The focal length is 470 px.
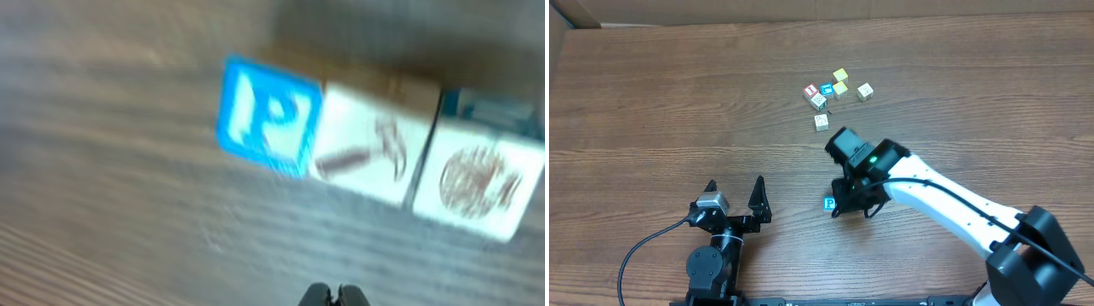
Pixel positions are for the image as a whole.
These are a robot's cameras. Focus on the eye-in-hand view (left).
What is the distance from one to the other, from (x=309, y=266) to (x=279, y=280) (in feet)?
0.059

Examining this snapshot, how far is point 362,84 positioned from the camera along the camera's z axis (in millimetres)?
136

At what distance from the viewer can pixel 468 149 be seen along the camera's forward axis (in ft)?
0.393

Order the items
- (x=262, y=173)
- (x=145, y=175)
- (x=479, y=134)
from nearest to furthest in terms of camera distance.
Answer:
(x=479, y=134), (x=262, y=173), (x=145, y=175)

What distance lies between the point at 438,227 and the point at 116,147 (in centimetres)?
13.6

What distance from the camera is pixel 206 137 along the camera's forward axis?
0.189 meters

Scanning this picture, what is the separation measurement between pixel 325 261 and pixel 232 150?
0.234 feet

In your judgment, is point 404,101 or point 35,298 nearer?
point 404,101

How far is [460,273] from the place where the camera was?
0.171 meters

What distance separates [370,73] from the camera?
0.479 ft

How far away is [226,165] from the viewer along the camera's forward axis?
0.191 m

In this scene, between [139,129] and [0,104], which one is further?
[0,104]

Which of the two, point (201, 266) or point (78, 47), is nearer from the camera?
point (78, 47)

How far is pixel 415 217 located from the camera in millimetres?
168

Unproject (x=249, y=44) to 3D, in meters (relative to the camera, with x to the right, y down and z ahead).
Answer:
(-0.007, -0.038, 0.165)

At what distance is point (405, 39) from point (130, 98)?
0.111 metres

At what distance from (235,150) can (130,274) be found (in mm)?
124

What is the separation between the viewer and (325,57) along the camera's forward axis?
0.156 metres

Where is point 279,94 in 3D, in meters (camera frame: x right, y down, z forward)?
(0.002, -0.017, 0.134)

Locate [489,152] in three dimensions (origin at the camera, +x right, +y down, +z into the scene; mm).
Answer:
(57, 0, 118)

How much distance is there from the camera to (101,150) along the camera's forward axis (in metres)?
0.213

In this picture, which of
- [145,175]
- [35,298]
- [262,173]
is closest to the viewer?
[262,173]

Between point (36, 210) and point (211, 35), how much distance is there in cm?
13.9
